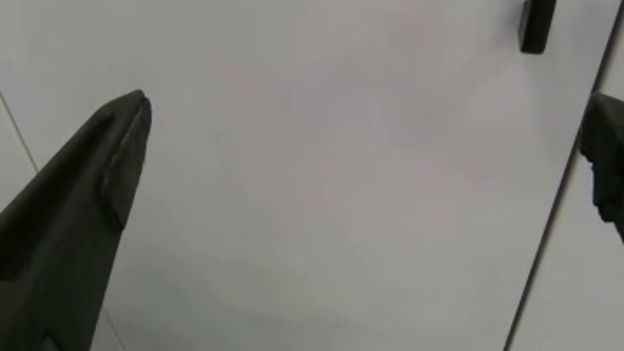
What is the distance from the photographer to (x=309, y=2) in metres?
0.30

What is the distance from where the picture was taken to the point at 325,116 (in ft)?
1.15

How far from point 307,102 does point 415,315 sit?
7.97 inches

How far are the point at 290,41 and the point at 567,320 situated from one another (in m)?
0.28

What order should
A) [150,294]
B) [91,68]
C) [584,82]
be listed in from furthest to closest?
[150,294] > [91,68] > [584,82]

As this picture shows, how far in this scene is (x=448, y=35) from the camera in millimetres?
289

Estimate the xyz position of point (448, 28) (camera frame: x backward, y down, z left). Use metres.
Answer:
(-0.287, -0.076, -0.070)

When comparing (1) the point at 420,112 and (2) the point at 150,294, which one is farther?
(2) the point at 150,294

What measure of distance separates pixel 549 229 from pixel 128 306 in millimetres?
415

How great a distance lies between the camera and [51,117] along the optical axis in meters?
0.44

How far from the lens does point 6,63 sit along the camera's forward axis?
405mm

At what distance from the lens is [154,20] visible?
0.34 metres

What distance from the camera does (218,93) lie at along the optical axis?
36.8 cm

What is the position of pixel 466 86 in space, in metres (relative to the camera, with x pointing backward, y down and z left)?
(-0.303, -0.048, -0.083)

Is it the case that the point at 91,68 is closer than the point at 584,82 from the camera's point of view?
No

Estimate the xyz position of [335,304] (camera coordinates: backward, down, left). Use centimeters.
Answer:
(-47.5, 10.4, -1.9)

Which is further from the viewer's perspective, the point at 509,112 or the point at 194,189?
the point at 194,189

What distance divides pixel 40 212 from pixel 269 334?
0.47m

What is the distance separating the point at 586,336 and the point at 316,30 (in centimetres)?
29.3

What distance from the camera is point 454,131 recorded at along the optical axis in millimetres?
325

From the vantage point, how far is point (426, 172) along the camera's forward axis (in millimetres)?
351

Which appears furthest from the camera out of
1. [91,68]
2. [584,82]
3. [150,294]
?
[150,294]

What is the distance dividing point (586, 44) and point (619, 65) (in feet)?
0.07
